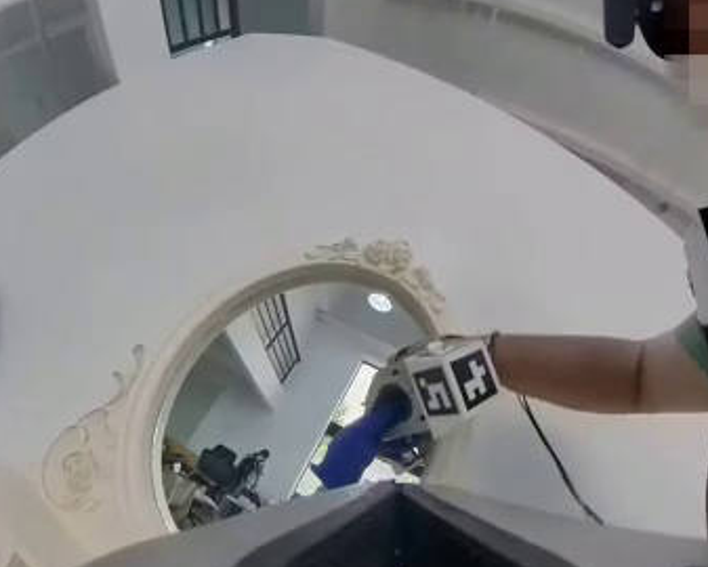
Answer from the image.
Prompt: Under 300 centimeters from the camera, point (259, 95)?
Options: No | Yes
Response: Yes

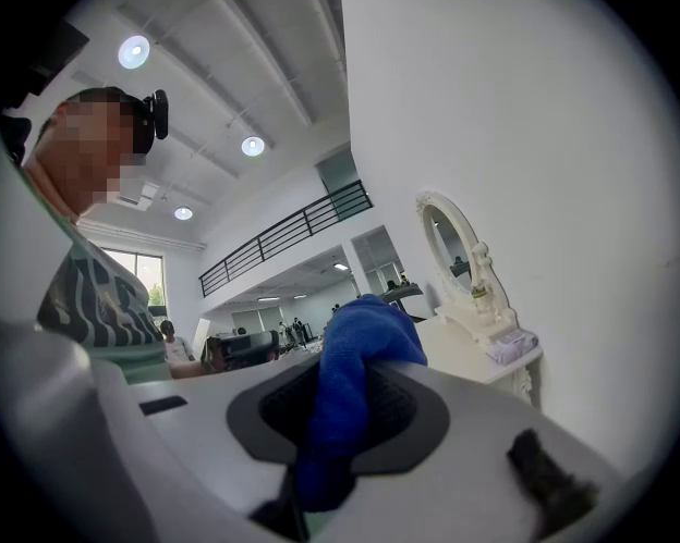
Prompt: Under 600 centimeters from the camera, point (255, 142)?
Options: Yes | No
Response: Yes

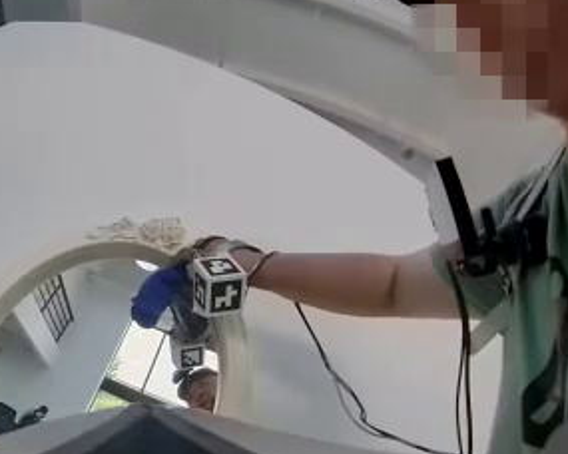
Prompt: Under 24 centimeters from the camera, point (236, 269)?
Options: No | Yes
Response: No

